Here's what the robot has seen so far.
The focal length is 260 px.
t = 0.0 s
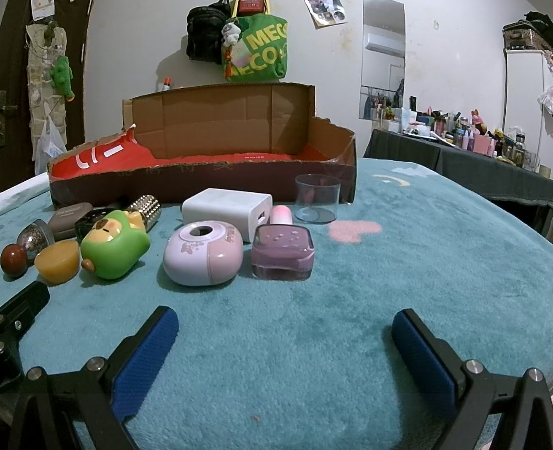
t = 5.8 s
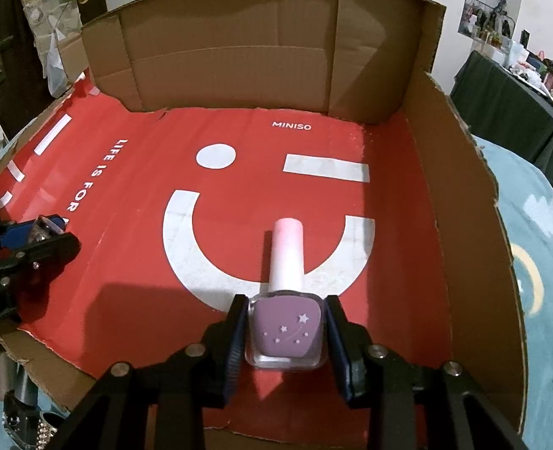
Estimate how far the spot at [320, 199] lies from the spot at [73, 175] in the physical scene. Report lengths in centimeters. approx. 23.7 cm
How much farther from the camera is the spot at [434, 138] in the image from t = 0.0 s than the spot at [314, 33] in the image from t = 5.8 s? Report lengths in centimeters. 97.6 cm
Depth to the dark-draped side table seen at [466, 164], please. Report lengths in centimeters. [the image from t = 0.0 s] approx. 83.2 cm
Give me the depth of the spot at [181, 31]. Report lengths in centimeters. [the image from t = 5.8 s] approx. 18.0 cm
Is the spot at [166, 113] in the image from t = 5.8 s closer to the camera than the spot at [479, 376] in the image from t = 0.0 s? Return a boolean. false
